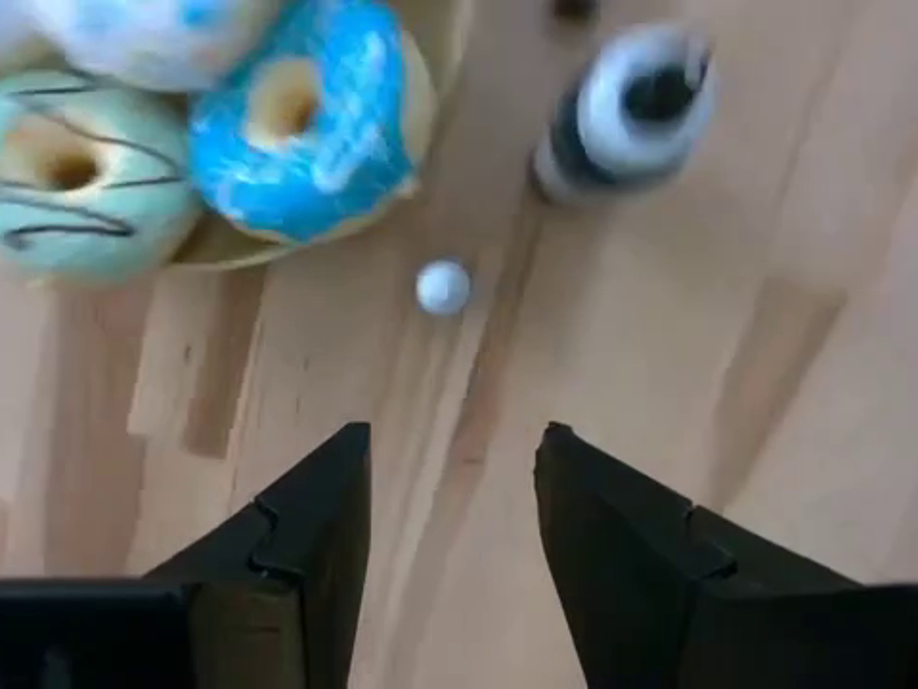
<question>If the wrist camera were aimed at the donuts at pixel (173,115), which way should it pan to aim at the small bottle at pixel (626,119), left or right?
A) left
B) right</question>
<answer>B)</answer>
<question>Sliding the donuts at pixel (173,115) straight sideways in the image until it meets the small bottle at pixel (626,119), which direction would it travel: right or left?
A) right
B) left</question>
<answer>A)</answer>
